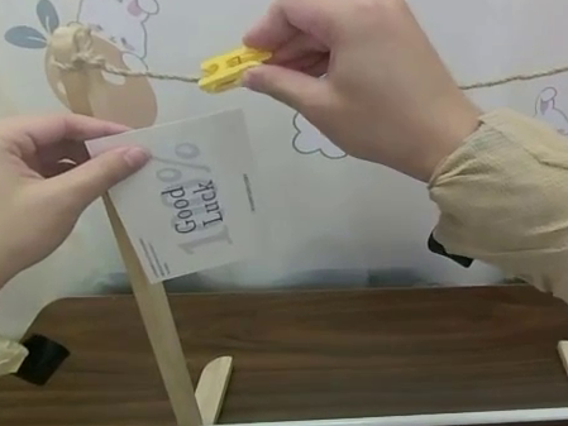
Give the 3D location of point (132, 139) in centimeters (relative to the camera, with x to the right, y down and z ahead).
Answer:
(-8.7, -4.8, 37.9)

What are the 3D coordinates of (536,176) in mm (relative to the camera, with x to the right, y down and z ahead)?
(110, -18, 243)

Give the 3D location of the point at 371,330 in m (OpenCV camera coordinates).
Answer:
(0.111, 0.167, 0.744)

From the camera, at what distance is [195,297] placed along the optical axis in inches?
33.78

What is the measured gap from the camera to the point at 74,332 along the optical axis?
837mm

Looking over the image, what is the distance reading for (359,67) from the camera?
26.8cm

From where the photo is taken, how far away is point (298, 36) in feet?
1.03

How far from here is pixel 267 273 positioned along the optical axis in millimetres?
883

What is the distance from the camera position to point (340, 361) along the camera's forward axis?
27.81 inches

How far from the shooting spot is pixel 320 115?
0.29 m

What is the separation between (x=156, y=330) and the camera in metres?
0.52

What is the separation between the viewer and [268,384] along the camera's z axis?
68.9cm
